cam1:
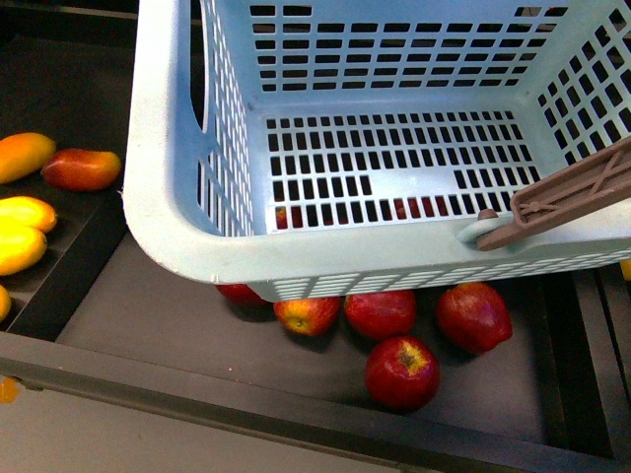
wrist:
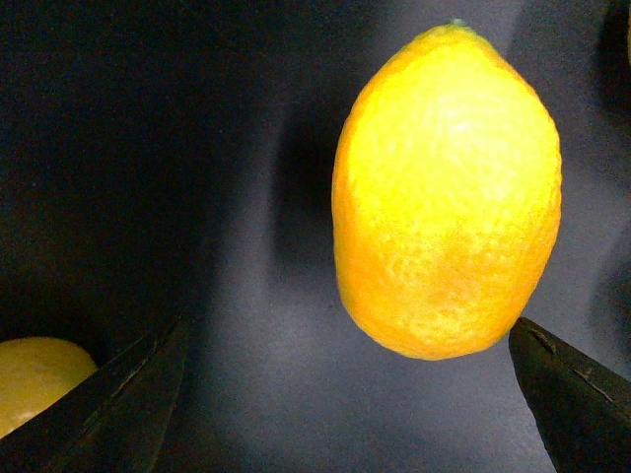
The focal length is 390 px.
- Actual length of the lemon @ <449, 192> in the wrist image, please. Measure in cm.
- 7.7 centimeters
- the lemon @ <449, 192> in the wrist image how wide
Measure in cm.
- 5.0 centimeters
